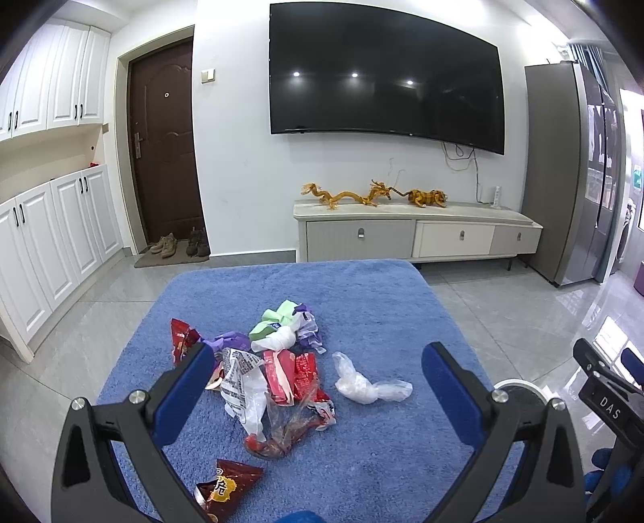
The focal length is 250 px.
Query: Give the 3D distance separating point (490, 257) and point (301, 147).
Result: 1.40m
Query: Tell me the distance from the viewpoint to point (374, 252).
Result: 1.30m
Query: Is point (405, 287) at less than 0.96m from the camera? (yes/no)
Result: yes
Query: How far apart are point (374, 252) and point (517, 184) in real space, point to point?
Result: 1.44m
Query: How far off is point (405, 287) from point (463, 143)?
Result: 1.35m
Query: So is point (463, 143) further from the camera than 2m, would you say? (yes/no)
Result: no
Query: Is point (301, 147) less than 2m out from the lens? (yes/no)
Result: yes
